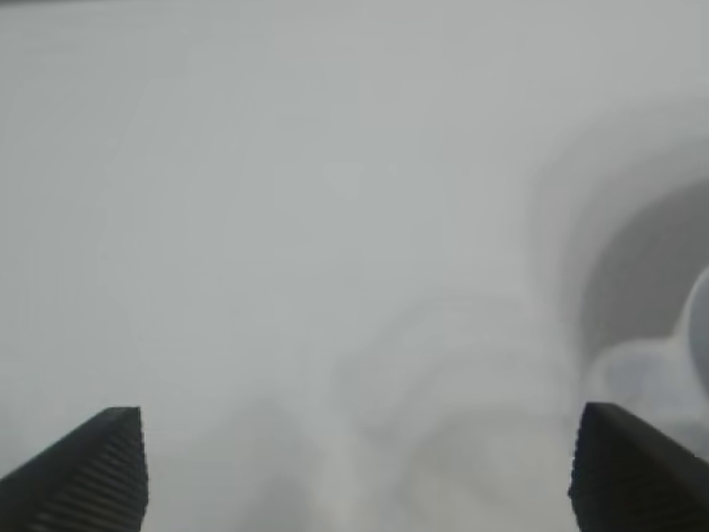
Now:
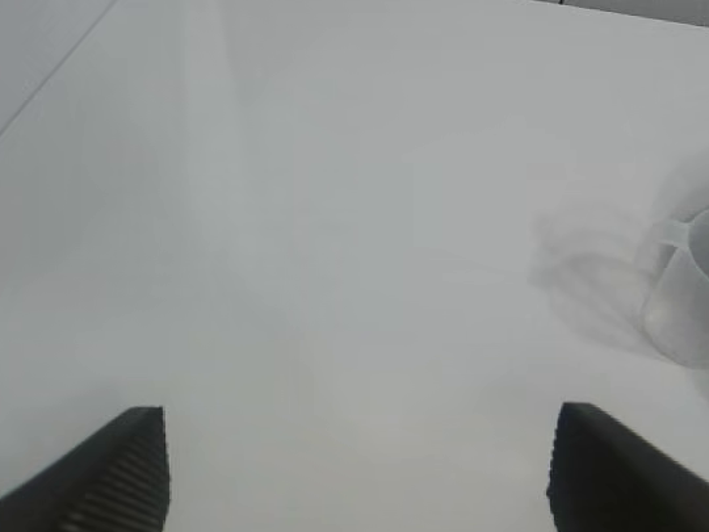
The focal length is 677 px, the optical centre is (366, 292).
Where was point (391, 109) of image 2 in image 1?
[43, 269]
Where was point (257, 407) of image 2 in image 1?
out of view
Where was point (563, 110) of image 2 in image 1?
[342, 181]
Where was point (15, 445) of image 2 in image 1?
out of view
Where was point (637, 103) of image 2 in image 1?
[446, 136]
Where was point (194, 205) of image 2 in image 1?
out of view
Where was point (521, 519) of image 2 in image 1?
out of view
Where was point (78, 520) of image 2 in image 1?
on the gripper
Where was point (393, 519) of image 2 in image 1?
out of view
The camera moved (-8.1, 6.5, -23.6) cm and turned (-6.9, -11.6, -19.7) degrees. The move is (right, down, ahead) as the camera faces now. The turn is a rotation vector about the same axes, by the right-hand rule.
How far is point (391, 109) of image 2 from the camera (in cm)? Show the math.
Same point in image 1: (43, 269)
Lens distortion: small
Corrected for the turn = (43, 269) rotated by (6.9, 11.6, 19.7) degrees = (230, 112)
Disparity in x = 230 - 391 = -161 px
Pixels from centre = 230 - 366 = -136 px
Depth = (focal length × move right - pixels from centre × move ahead) / disparity = (677 × (-8.1) - (-136) × (-23.6)) / (-161) = (-5483.7 - 3209.6) / (-161) = -8693.3 / (-161) = 54.0 cm
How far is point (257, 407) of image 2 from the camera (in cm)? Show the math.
Same point in image 1: out of view, so can't triangulate
Depth by eye ≈ 39.8 cm
